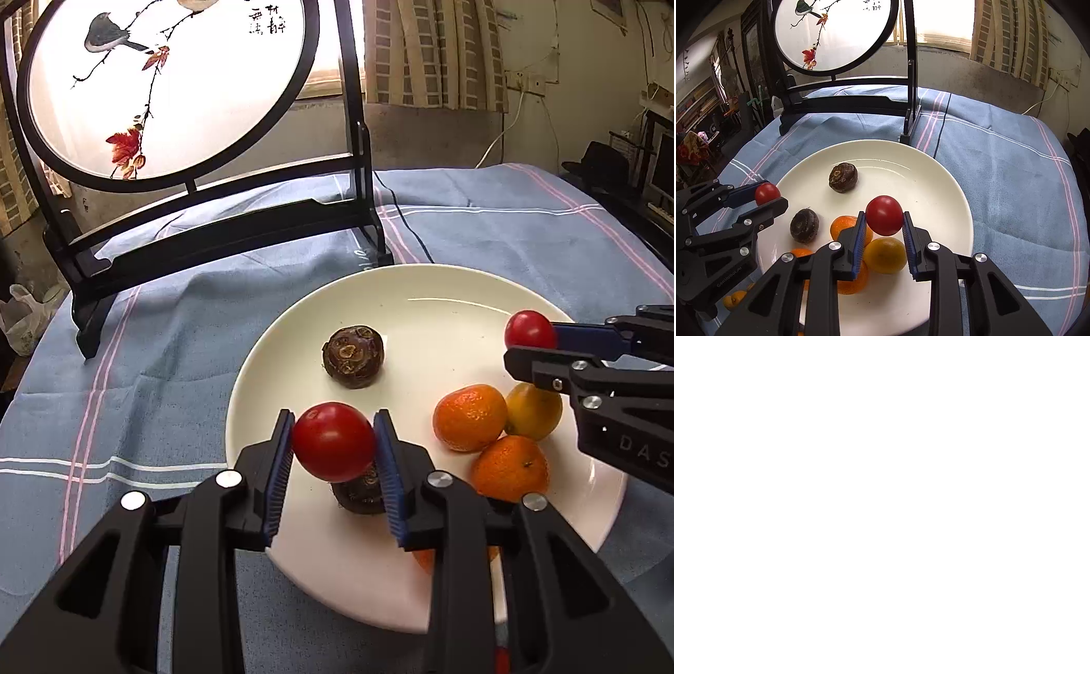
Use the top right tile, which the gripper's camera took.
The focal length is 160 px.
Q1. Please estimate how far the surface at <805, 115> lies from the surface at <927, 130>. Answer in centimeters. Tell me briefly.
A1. About 36.6 cm, straight-line.

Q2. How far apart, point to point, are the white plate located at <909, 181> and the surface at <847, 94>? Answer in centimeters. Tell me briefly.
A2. About 39.8 cm, straight-line.

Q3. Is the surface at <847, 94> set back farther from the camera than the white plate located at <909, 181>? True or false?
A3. true

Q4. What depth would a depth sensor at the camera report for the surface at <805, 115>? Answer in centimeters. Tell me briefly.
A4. About 42.6 cm from the camera.

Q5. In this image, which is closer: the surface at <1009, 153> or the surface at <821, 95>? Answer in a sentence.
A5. The surface at <1009, 153> is the nearer one.

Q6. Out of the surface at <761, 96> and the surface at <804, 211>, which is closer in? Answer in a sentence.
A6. The surface at <804, 211> is closer to the camera.

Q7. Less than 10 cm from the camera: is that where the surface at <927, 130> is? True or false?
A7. false

